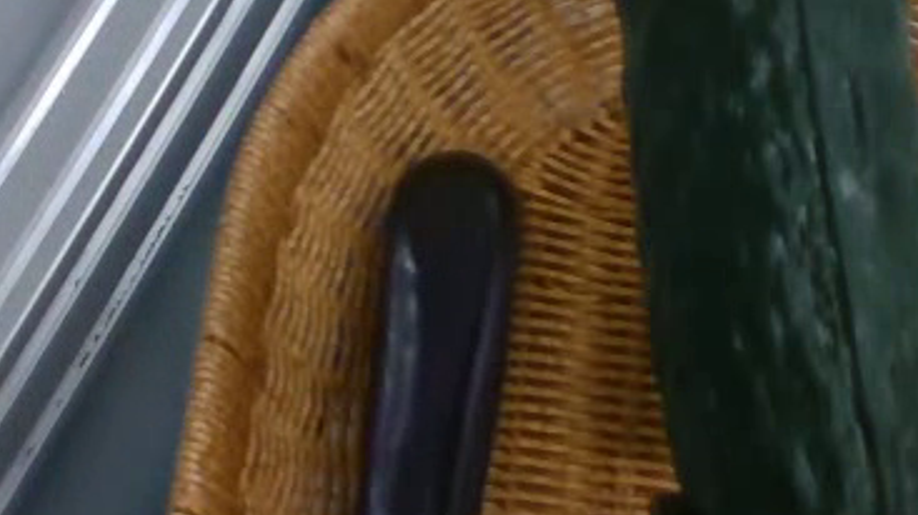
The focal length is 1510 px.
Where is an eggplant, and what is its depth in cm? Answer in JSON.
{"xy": [451, 218], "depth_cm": 42.2}
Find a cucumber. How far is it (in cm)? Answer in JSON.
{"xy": [789, 231], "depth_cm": 14.0}
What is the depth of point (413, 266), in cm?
41.7
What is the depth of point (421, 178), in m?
0.430
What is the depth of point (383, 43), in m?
0.449
